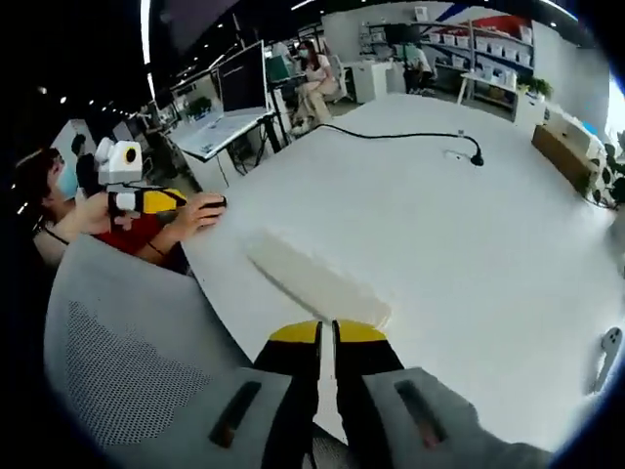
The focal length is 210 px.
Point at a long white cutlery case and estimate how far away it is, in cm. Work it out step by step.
Position in the image: (318, 284)
Endpoints: (303, 307), (327, 265)
Span in pixels = √((327 − 303)² + (307 − 265)²) = 48 px
Physical span ≈ 7.1 cm
Distance = focal length × physical span / span in pixels = 210 × 7.1 / 48 = 31.1 cm
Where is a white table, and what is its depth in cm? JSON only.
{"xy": [460, 244], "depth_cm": 27.1}
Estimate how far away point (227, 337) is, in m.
0.27
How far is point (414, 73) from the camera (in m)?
3.08
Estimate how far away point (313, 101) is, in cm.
194.8
